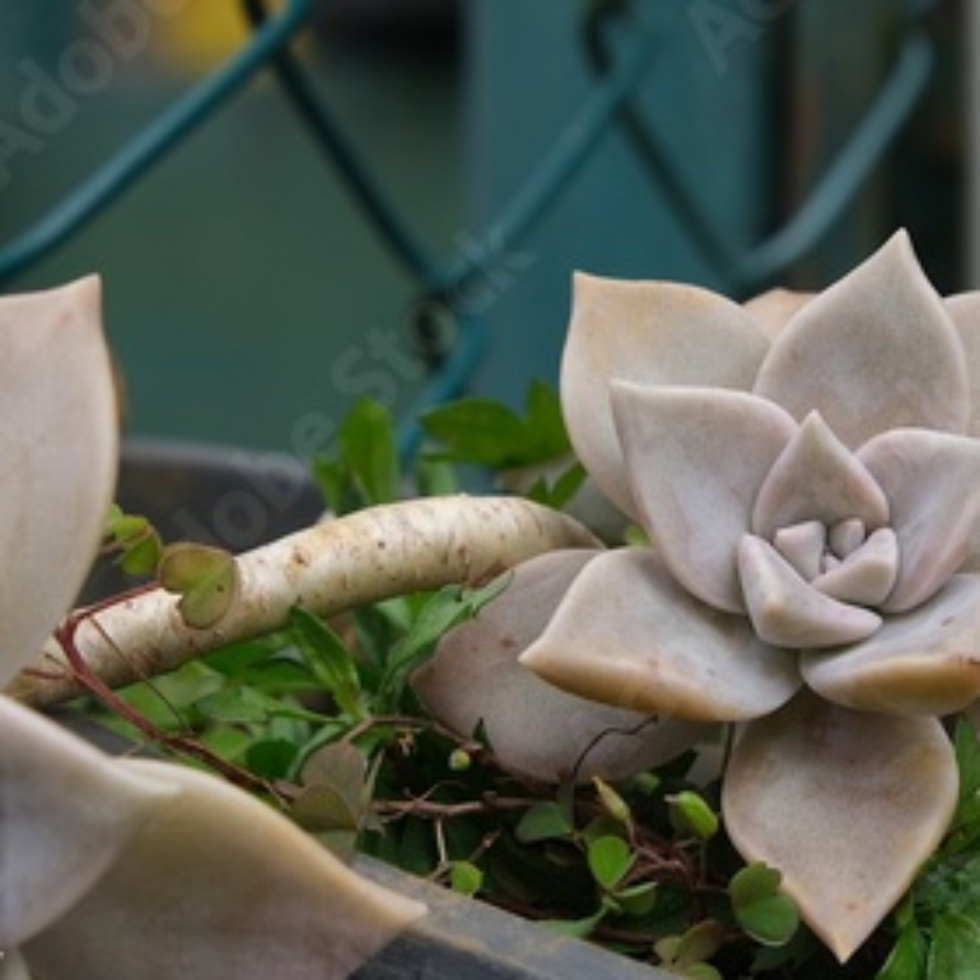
> What is the true 3D distance from the large succulent rosette @ [845, 544] to the pointed succulent leaf @ [215, 925]?
Roughly 10.4cm.
> Any idea how wide the pale dried root @ [309, 582] is?
Roughly 1.1cm.
> In this picture, how far from the camera is the pale dried root @ [309, 582]?
Roughly 48.1cm.
